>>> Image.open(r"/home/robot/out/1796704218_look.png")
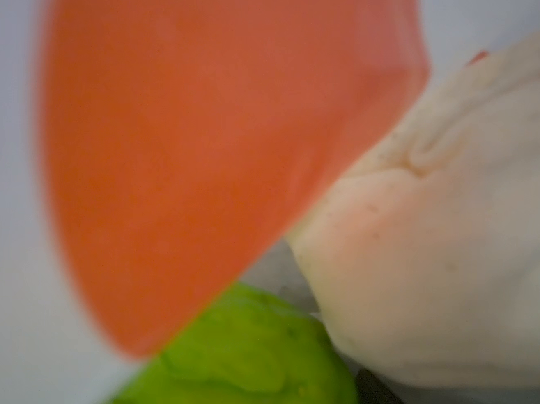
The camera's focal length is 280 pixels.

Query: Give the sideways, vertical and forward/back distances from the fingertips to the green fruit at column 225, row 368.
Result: 0.0 centimeters left, then 3.3 centimeters up, then 2.0 centimeters back
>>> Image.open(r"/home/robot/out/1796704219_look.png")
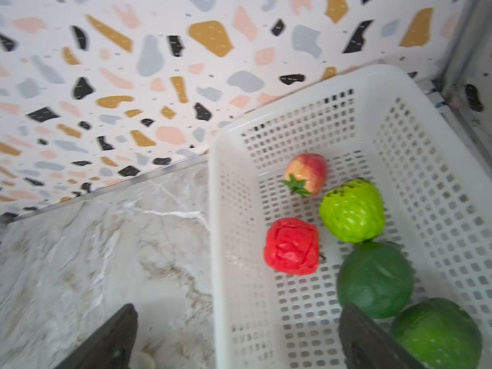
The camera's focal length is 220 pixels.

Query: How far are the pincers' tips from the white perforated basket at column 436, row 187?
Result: around 24.9 centimeters
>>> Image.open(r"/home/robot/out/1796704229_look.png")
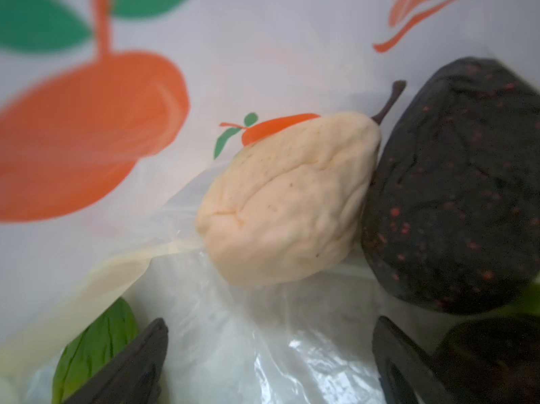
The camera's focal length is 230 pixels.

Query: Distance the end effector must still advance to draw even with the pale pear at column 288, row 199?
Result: around 1.1 centimeters
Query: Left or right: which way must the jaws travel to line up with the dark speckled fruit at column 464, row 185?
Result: right
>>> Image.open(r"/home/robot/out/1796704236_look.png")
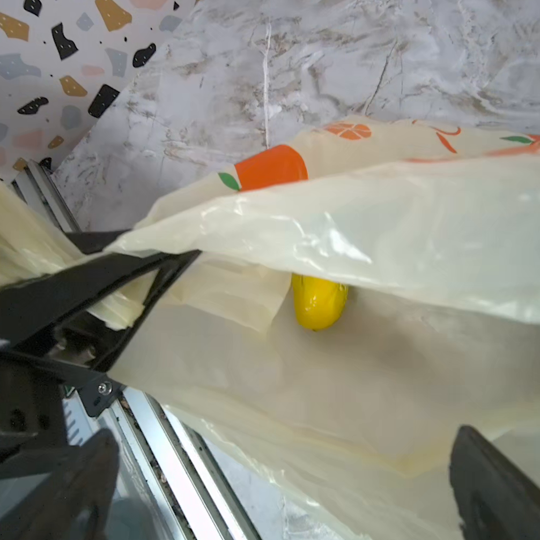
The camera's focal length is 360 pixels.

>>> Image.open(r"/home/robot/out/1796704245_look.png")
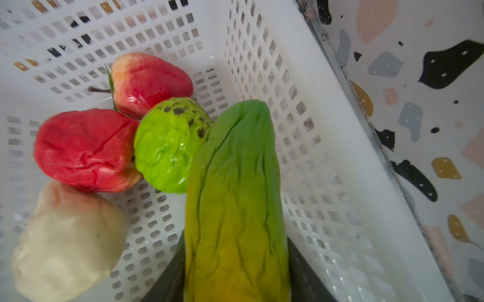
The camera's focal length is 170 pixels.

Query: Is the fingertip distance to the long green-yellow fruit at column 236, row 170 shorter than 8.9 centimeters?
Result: yes
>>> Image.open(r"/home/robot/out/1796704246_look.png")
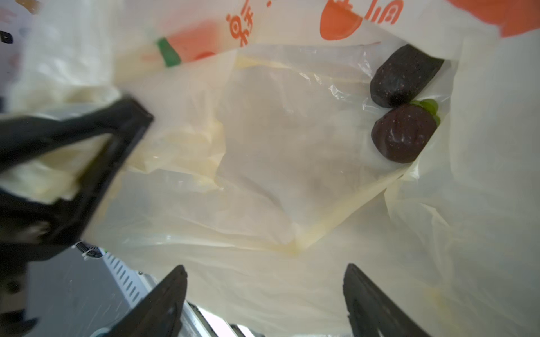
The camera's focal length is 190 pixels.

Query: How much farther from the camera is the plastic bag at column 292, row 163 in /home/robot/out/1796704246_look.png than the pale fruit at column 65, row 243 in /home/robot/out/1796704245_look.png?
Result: 16.1 centimeters
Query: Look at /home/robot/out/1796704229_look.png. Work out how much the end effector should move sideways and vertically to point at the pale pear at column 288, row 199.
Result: 0.7 centimeters right, then 5.1 centimeters up
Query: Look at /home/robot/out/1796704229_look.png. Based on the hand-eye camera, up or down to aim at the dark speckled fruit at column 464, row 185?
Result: up
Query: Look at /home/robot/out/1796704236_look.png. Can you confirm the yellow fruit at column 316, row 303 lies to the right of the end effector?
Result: yes
